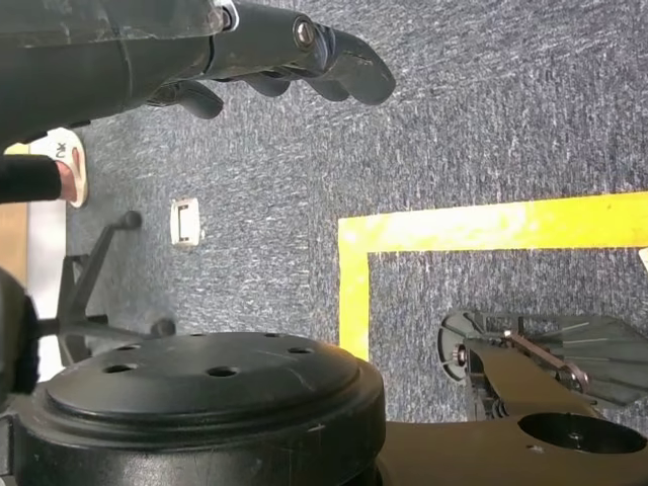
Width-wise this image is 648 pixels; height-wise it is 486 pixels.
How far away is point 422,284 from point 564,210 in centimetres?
21.0

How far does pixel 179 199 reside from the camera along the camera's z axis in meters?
1.11

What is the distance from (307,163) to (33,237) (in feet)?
4.37

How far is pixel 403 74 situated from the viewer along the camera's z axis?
0.73 metres

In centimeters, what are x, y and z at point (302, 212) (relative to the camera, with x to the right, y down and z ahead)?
(-4.3, -5.9, 83.7)

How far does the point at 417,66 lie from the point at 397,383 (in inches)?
19.76

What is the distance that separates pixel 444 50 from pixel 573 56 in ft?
0.59

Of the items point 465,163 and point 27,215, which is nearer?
point 465,163

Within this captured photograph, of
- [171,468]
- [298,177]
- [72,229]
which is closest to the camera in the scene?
[171,468]

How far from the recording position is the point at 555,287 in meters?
0.56

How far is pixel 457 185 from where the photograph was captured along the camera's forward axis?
64.9cm

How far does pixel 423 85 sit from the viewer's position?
702 mm

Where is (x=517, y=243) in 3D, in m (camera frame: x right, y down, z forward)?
(0.249, 0.001, 0.592)

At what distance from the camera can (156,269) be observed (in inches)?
45.56

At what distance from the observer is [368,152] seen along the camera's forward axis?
0.75 m

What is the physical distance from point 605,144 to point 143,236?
1092 millimetres

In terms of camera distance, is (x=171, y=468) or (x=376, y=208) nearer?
(x=171, y=468)

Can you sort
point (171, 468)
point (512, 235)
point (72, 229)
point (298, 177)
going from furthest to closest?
point (72, 229) → point (298, 177) → point (512, 235) → point (171, 468)

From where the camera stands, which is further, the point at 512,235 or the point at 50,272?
the point at 50,272

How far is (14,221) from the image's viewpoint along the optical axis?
156.0cm

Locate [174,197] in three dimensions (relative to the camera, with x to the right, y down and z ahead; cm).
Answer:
(-39.6, -12.0, 113.0)

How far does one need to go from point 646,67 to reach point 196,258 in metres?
0.88

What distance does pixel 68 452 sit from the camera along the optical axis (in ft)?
0.31
